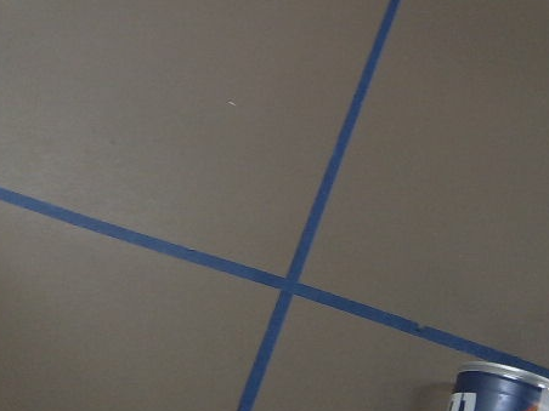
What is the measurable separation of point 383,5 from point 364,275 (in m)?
0.268

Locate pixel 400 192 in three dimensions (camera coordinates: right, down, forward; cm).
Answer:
(10.1, -1.1, 44.9)

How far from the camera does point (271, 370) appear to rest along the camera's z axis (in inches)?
15.46

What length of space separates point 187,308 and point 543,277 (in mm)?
268

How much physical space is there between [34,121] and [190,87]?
13.0cm

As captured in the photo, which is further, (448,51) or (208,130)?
(448,51)

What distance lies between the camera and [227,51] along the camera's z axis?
0.503m

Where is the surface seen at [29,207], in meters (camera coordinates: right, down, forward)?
(-0.187, 0.002, 0.439)

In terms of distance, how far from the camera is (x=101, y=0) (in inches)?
20.67

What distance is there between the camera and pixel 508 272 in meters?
0.425

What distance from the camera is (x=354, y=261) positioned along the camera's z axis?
42.6cm

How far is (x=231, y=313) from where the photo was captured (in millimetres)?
408

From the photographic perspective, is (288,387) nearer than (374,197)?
Yes

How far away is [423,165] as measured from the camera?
45.9cm

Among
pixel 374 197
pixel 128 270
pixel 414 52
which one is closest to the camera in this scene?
pixel 128 270

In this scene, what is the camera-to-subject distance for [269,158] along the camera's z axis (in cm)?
46.0

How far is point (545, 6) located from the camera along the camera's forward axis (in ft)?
1.744

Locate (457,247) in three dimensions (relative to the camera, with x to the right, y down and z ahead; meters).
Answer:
(0.141, 0.033, 0.431)

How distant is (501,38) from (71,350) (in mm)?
451

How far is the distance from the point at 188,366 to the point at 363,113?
24.9 centimetres

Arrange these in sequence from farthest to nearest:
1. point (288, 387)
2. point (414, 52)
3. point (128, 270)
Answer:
point (414, 52) > point (128, 270) > point (288, 387)

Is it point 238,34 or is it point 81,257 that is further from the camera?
point 238,34
